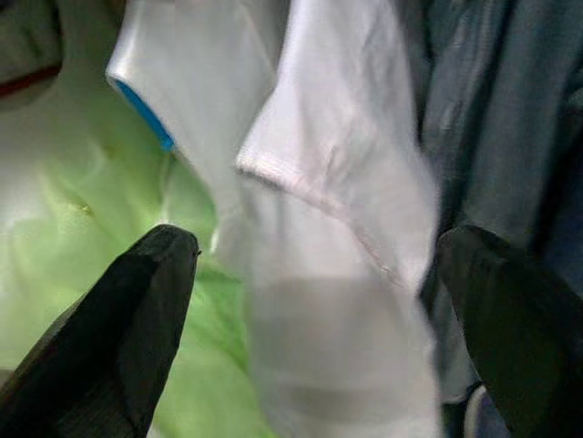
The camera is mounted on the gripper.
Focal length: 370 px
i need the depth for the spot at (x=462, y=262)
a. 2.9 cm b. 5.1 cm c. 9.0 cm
c
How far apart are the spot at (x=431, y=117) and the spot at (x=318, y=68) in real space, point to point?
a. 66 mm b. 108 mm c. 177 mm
c
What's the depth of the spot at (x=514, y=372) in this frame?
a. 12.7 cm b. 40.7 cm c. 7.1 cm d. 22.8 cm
c
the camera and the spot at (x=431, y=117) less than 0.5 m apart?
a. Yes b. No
a
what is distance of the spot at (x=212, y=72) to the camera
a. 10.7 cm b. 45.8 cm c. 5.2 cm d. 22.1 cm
d
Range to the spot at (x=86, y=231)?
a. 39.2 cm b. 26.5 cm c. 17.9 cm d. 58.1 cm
b
